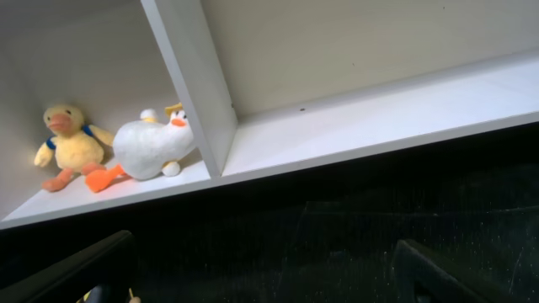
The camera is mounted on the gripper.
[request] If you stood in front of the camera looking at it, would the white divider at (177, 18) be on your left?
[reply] no
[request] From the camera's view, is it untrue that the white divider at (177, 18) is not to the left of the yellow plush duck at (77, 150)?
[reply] no
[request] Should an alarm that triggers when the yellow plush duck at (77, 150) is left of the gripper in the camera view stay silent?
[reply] no
